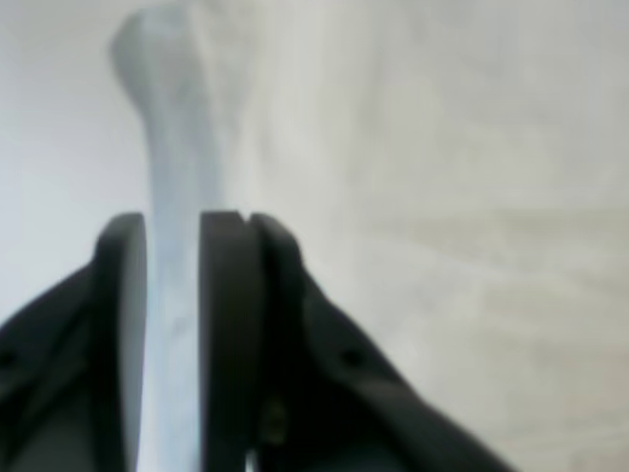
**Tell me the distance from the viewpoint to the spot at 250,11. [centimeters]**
19.1 cm

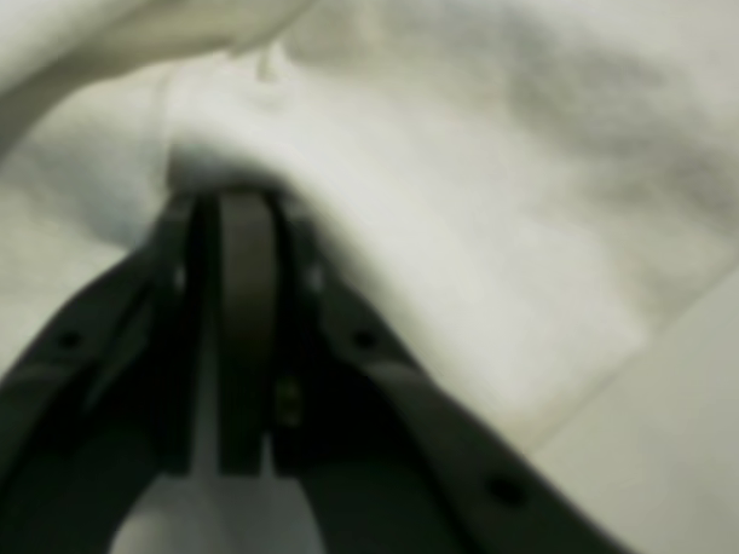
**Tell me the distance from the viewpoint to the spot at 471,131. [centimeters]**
12.6 cm

